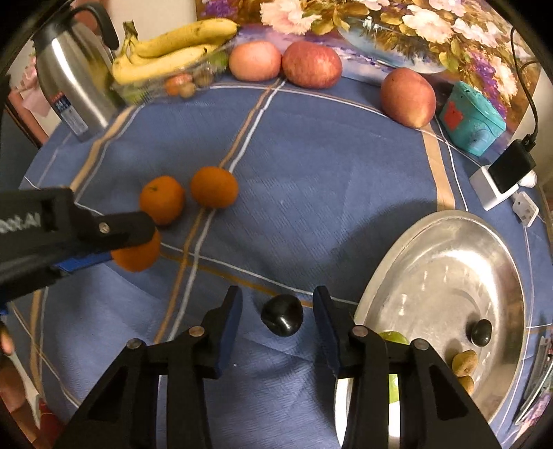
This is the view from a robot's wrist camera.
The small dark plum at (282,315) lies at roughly 11.8cm from the camera.
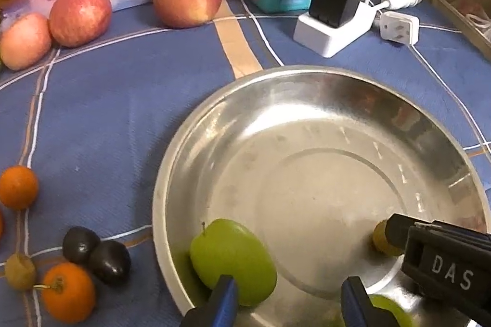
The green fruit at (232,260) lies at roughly 14.7cm from the camera.
